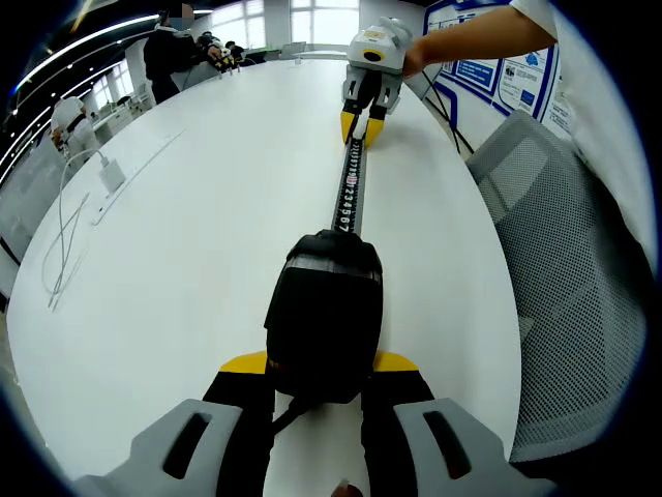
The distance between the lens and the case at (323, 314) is 0.070 meters.
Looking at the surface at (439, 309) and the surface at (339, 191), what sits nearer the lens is the surface at (439, 309).
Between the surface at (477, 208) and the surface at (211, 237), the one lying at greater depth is the surface at (477, 208).
